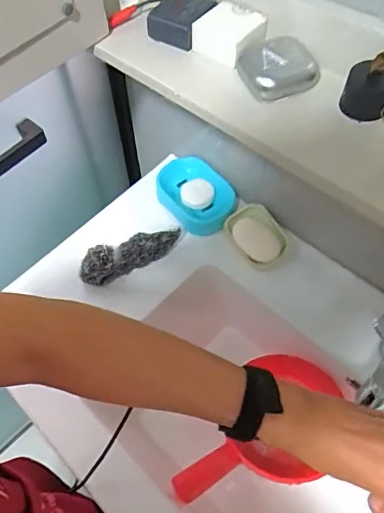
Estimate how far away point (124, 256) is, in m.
0.727
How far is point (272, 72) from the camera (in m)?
0.457
